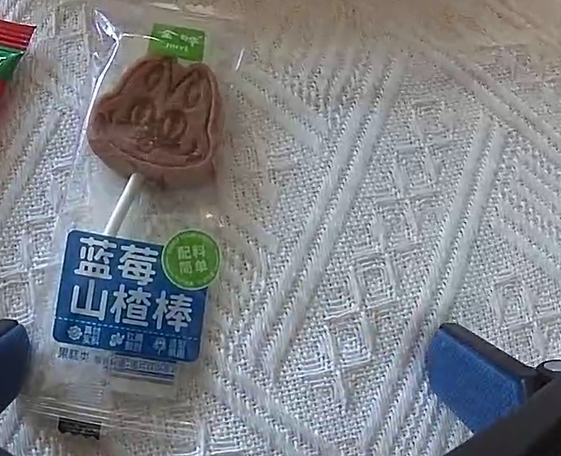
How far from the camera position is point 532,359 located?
15.6 centimetres

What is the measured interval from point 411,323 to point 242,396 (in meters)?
0.05

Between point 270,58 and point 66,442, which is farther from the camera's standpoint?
point 270,58

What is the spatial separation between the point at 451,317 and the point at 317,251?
0.04m

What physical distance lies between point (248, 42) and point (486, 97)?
0.07 m

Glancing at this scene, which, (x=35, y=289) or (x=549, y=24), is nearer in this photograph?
(x=35, y=289)

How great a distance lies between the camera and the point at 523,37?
18.1 centimetres

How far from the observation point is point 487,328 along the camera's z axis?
0.514 feet

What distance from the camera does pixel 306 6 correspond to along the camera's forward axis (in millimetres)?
177

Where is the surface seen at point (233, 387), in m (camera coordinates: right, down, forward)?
(-0.011, 0.040, 0.148)

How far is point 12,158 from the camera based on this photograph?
157mm

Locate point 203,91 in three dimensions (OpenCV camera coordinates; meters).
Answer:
(-0.020, -0.035, 0.155)

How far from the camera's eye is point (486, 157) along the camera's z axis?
16.9 cm

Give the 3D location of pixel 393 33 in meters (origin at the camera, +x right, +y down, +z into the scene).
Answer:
(0.035, -0.059, 0.177)

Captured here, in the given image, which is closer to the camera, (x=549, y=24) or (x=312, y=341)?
(x=312, y=341)

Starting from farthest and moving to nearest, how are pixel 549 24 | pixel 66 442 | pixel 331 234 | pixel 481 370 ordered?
pixel 549 24
pixel 331 234
pixel 66 442
pixel 481 370

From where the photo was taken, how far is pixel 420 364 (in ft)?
0.50

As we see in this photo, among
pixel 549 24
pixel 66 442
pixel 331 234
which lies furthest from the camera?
pixel 549 24

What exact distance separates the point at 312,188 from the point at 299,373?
0.160 ft

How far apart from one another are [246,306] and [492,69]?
0.10 meters

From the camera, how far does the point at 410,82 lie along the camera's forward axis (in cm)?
17.3

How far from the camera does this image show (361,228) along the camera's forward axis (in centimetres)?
16.1

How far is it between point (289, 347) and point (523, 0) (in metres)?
0.14
